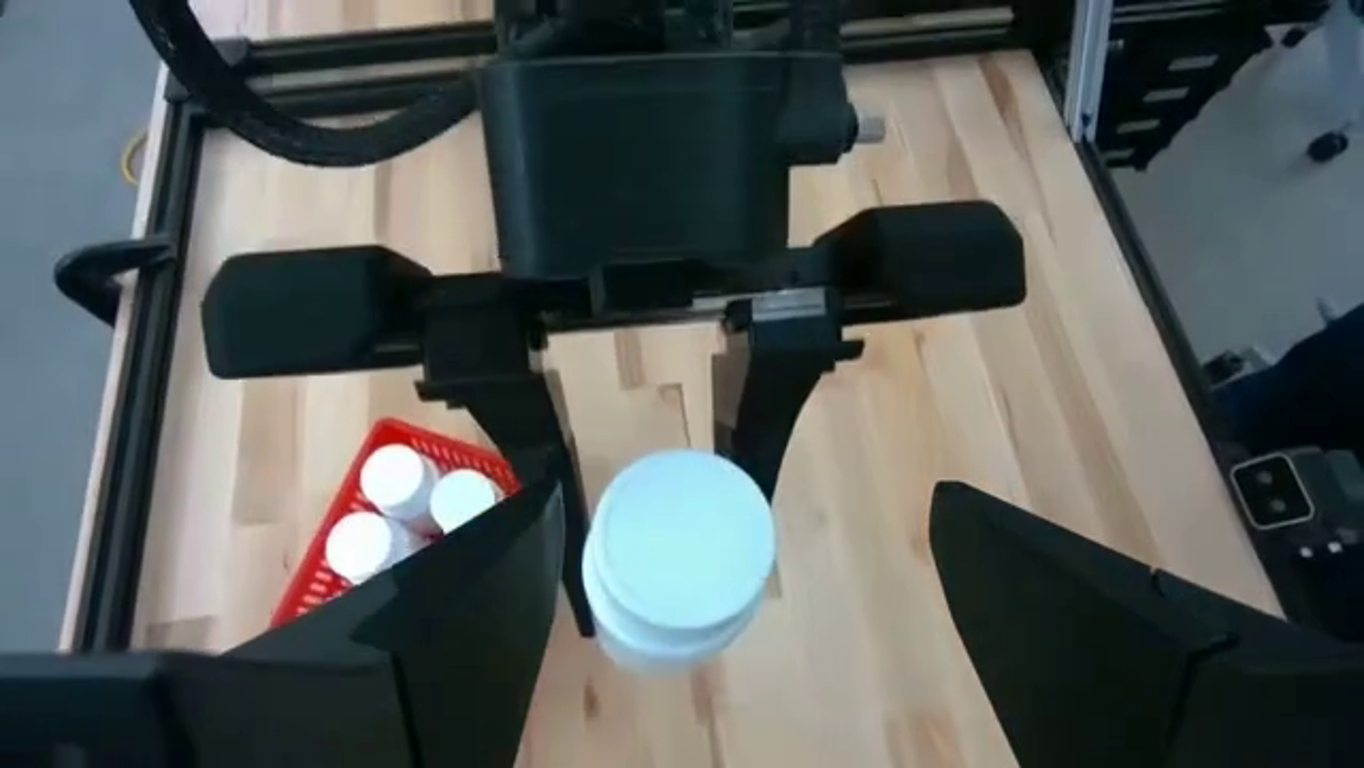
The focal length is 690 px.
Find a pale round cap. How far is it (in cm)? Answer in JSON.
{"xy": [685, 513], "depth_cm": 13.4}
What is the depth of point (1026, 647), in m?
0.08
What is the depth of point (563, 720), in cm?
41.0
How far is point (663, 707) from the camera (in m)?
0.41
